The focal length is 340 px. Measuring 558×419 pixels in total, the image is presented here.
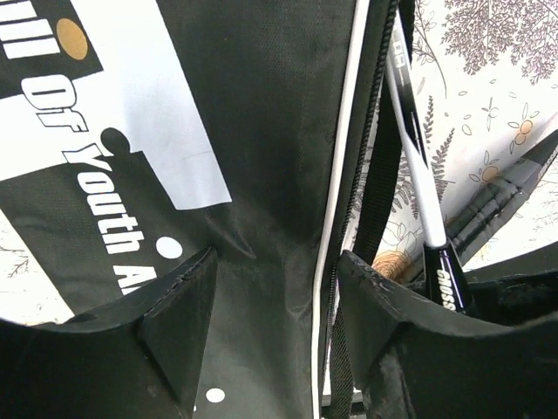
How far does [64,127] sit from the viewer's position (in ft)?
0.438

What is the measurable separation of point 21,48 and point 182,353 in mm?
119

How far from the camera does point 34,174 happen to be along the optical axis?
14.4 centimetres

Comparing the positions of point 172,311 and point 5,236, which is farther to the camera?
point 5,236

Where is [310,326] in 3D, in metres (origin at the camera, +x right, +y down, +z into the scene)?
(0.017, 0.063, 0.186)

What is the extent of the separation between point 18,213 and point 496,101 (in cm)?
26.9

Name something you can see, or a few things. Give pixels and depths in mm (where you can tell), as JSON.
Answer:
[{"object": "strap", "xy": [377, 201]}, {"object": "SPORT racket cover", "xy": [261, 131], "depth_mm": 137}]

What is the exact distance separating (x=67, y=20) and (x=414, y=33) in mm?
159

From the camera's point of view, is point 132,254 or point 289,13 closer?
point 289,13

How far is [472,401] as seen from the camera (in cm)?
5.2

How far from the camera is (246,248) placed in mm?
166

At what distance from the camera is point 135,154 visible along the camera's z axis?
14.1cm

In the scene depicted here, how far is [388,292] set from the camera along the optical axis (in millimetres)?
95

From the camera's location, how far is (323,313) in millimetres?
180

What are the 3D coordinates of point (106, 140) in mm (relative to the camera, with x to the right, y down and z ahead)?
(-70, -29, 137)

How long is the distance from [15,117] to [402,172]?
0.195 metres

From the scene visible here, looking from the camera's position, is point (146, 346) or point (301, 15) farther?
point (301, 15)

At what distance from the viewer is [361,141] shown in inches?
5.35
